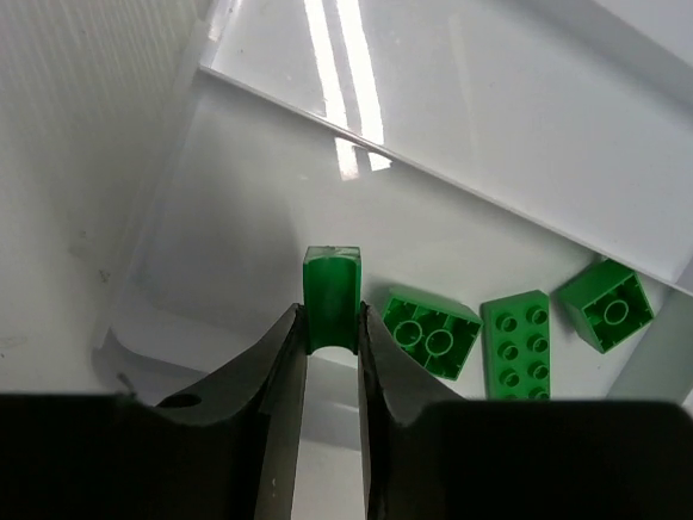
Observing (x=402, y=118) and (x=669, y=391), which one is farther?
(x=669, y=391)

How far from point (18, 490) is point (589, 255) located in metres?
0.252

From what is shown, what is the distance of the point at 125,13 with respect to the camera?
6.72 inches

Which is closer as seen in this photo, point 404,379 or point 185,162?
point 404,379

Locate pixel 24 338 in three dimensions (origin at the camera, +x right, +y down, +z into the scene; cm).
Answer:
(-14.0, 3.4, 20.3)

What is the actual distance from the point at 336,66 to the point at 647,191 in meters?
0.167

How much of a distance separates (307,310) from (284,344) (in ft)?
0.098

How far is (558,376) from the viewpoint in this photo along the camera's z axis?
25.8cm

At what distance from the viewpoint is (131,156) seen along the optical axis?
18.7cm

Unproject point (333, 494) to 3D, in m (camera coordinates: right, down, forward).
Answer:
(-0.007, 0.132, 0.262)

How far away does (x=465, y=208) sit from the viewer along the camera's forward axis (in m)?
0.215

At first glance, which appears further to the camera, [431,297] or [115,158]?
[431,297]

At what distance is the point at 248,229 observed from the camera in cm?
20.1

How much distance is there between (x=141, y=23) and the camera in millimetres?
172

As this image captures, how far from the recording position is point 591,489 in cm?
3.0

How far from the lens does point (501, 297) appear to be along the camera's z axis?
23.4cm

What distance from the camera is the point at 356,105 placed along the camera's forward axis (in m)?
0.192

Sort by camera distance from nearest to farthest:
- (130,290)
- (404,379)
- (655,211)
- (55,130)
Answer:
(404,379)
(55,130)
(130,290)
(655,211)

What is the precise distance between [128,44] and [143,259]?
3.28 inches

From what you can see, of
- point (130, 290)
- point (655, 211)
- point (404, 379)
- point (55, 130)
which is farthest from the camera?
point (655, 211)

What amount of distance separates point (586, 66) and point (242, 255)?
0.569ft

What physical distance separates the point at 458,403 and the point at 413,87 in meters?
0.178

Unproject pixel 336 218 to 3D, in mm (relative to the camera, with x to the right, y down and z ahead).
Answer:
(-4, -18, 206)
